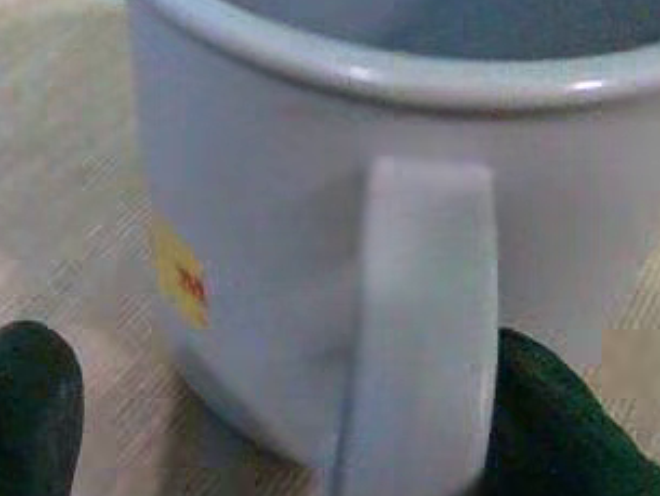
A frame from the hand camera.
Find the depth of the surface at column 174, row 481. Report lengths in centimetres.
13.5 cm.
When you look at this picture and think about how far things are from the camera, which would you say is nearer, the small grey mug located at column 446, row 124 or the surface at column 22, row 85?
The small grey mug located at column 446, row 124.
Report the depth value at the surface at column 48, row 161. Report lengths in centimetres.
18.4 cm.
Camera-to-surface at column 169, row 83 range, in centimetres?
9.2 cm.
